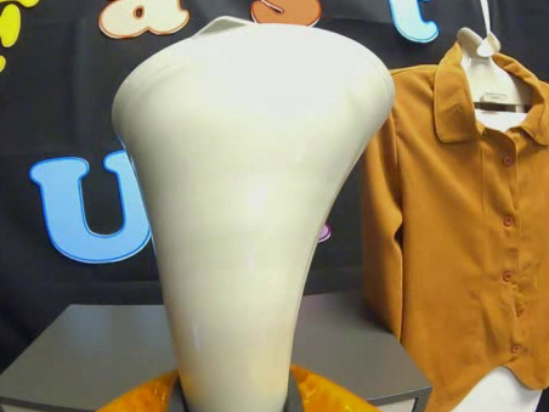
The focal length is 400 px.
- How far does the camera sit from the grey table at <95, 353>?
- approx. 48 cm
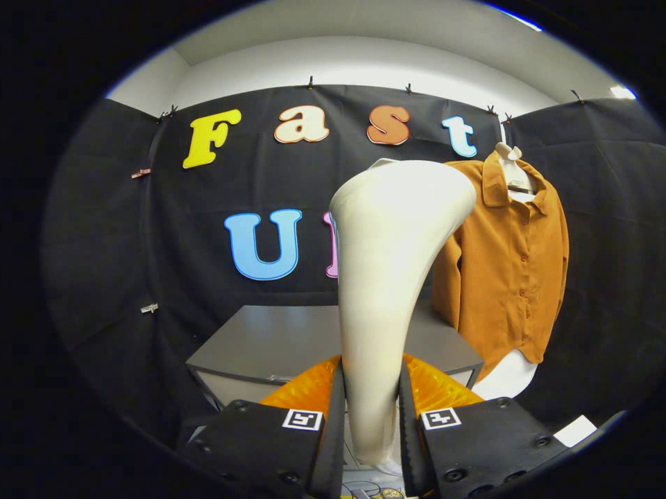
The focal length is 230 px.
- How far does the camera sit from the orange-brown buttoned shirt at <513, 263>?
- approx. 39 cm
